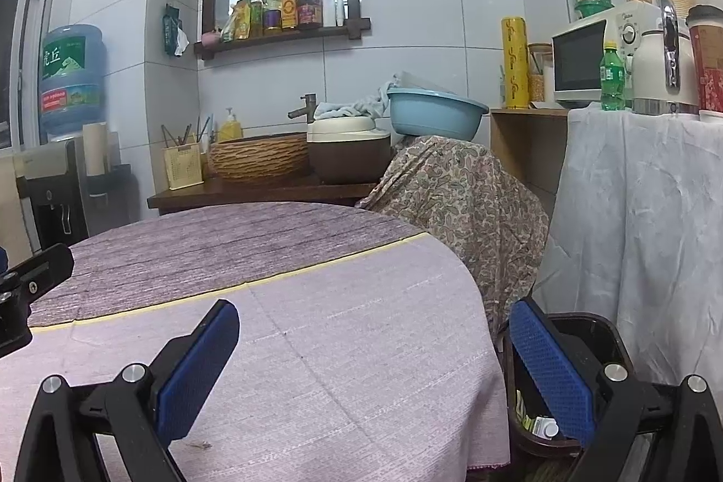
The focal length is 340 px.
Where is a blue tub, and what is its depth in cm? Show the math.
Location: (417, 111)
Edges: (389, 109), (481, 118)
Size in pixels = √((481 - 389)² + (118 - 109)²) = 92 px
Actual size ≈ 29.8 cm
Distance from the camera = focal length × actual size / size in pixels = 340 × 29.8 / 92 = 110.1 cm
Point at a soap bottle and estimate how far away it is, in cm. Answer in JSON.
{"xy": [255, 31], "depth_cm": 120.8}
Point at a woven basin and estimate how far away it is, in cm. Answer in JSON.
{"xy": [274, 156], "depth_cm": 100.5}
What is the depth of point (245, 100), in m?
1.35
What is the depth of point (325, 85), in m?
1.34
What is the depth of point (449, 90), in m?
1.34
